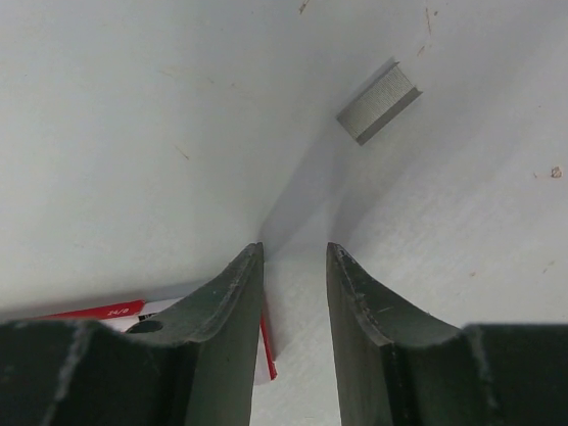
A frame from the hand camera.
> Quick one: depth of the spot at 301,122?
About 13.8 cm
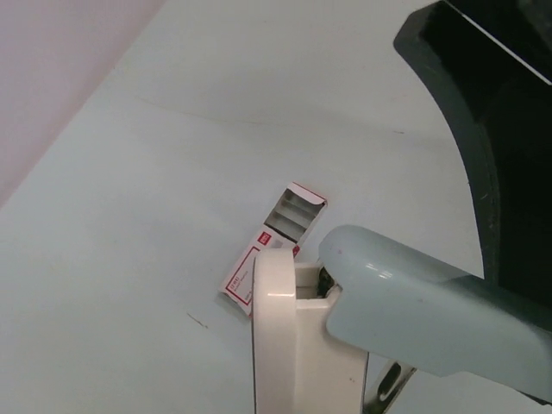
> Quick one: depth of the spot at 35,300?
About 38.6 cm
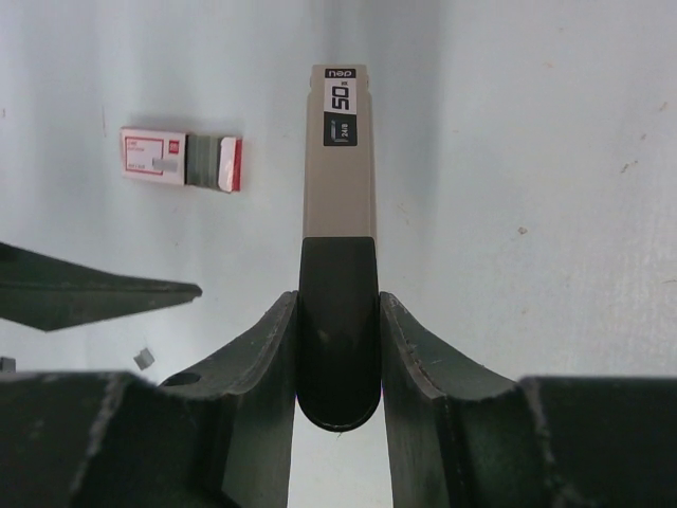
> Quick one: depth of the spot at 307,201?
About 15.5 cm
